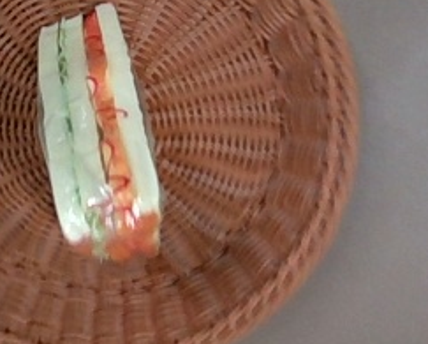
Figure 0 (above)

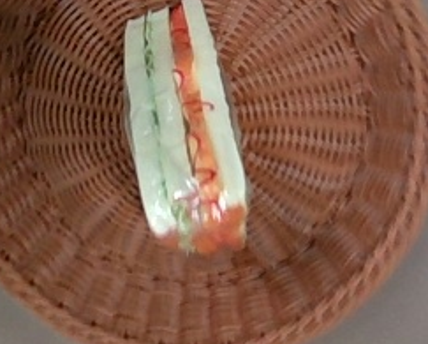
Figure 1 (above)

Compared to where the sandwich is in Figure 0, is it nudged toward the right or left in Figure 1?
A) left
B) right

B)

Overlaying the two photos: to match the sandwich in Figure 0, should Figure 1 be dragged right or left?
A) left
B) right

A)

